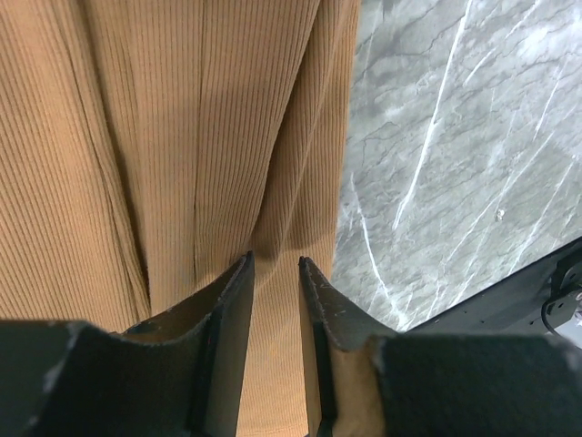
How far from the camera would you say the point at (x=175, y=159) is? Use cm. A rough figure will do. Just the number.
12
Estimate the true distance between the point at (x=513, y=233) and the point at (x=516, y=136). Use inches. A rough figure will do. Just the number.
3
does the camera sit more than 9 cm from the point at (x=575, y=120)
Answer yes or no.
yes
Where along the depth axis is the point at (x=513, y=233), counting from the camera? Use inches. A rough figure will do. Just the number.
10
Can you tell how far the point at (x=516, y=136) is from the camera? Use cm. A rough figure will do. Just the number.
19
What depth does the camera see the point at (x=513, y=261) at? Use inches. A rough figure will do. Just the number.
10
